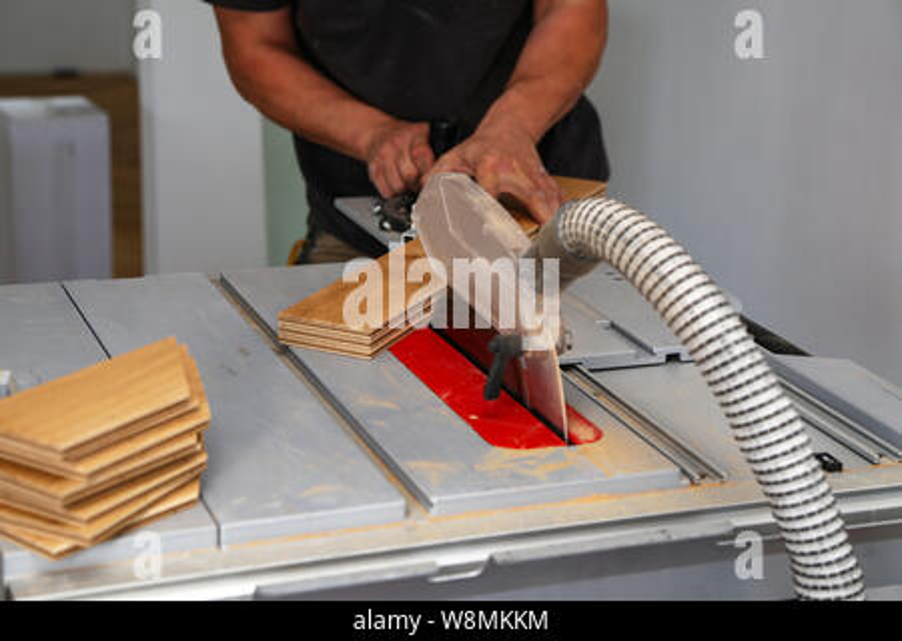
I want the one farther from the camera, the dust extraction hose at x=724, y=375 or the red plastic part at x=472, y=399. the red plastic part
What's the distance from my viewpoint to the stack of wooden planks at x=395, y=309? ~8.1ft
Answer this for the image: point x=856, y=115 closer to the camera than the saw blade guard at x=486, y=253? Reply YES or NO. NO
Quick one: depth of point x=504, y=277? ~7.2ft
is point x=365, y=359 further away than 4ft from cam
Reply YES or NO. YES
